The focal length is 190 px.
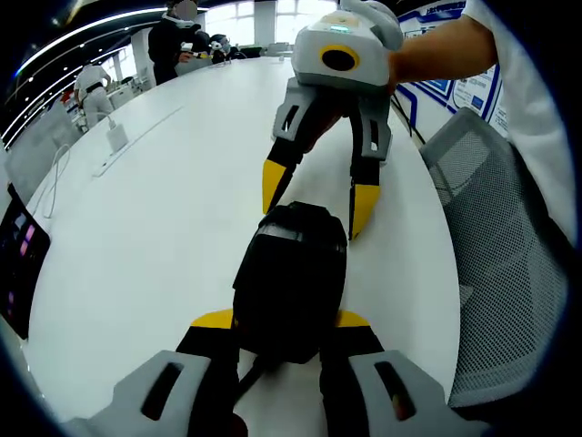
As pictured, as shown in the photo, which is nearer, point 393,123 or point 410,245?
point 410,245

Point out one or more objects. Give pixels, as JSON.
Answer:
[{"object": "white short sleeve", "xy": [520, 114]}]

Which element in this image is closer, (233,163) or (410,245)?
(410,245)

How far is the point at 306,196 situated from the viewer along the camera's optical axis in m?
0.207

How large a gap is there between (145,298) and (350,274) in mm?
184

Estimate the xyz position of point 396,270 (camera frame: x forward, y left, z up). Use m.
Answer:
(0.157, -0.104, -0.047)

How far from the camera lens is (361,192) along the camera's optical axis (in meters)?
0.155

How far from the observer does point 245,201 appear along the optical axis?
199mm

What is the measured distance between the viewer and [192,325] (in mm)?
81

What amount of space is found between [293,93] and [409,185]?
20.5cm

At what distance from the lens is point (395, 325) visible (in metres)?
0.126

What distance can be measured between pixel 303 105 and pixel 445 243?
224mm

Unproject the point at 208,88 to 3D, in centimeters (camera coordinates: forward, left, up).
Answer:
(50.5, 26.5, 45.2)

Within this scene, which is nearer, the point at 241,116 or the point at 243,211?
the point at 243,211

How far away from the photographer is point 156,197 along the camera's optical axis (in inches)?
7.83

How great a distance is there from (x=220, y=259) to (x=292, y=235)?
0.347 ft

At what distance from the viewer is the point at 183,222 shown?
179 millimetres

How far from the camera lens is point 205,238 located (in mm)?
170
